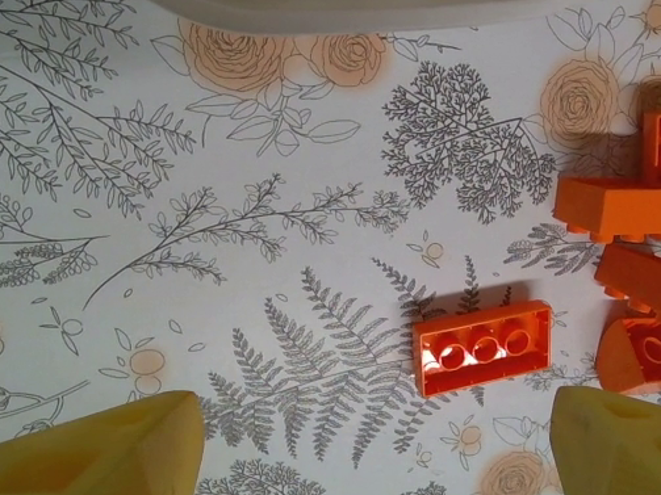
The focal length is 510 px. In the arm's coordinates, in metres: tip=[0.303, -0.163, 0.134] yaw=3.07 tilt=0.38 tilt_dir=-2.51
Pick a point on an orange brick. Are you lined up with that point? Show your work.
Orange brick: pixel (609, 209)
Spot straight below the gripper: (287, 251)
Gap right in the picture ≈ 0.124 m
Gap up in the picture ≈ 0.014 m
Picture right, in the arm's axes = (cos(yaw), sin(yaw)) = (cos(3.07), sin(3.07)) = (-0.997, 0.072)
Picture up, in the arm's axes = (-sin(yaw), cos(yaw)) = (-0.072, -0.997)
Move = gap right × picture right + gap up × picture up = 0.124 × (-0.997, 0.072) + 0.014 × (-0.072, -0.997) = (-0.125, -0.005) m
Goal = tip + move = (0.303, -0.163) + (-0.125, -0.005) = (0.178, -0.168) m
Length of the move = √((-0.125)² + (-0.005)²) = 0.125 m
Lined up (within 0.02 m)? 0.125 ≥ 0.02, so no
